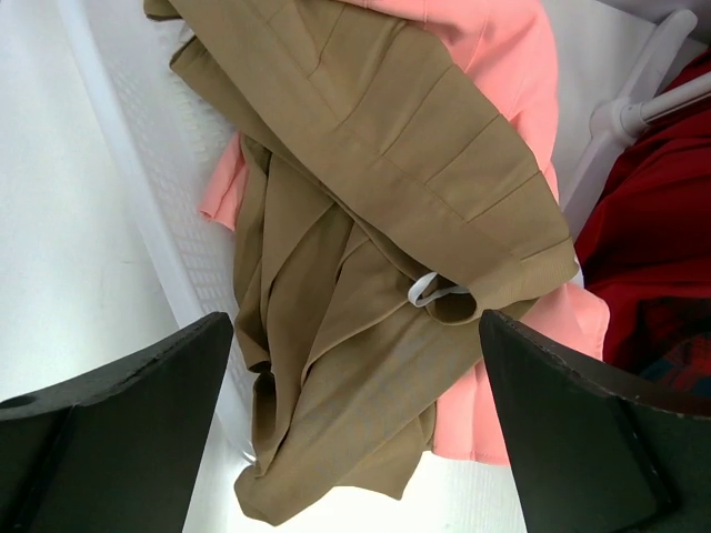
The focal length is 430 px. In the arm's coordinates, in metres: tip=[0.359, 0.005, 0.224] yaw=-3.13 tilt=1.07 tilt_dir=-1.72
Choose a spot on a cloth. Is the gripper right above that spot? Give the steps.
Cloth: pixel (361, 202)
Spot straight below the gripper: (301, 329)
Error right in the image ≈ 0.035 m
Error up in the image ≈ 0.082 m
Image right, in the arm's axes = (cos(yaw), sin(yaw)) = (cos(-3.13), sin(-3.13)) = (-1.000, -0.012)
Image up, in the arm's axes = (-sin(yaw), cos(yaw)) = (0.012, -1.000)
Move = error right · image right + error up · image up = 0.035 · (-1.000, -0.012) + 0.082 · (0.012, -1.000) = (-0.034, -0.082) m
Target = tip + move = (0.359, 0.005) + (-0.034, -0.082) = (0.325, -0.077) m
Distance to move = √((-0.034)² + (-0.082)²) = 0.089 m
Lined up (within 0.02 m)? 0.089 ≥ 0.02, so no
